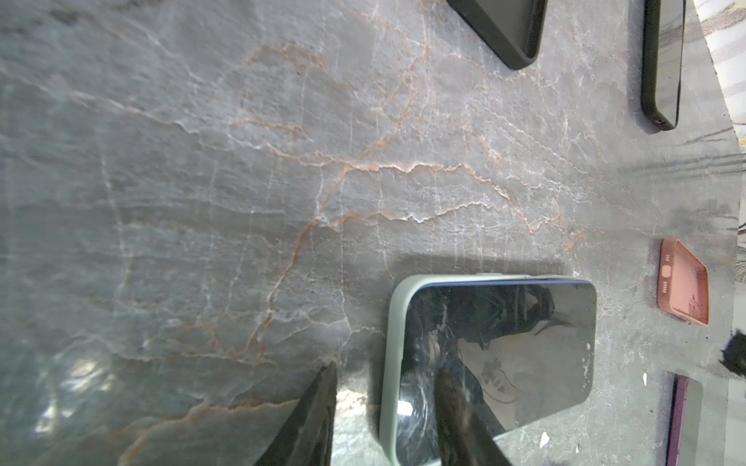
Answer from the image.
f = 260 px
To drag the purple phone toward the middle of the image, which side of it do you hold, right or left?
(A) right
(B) left
B
Could a small rightward step, from the camera's view, help line the gripper up with the purple phone?
(A) yes
(B) no
A
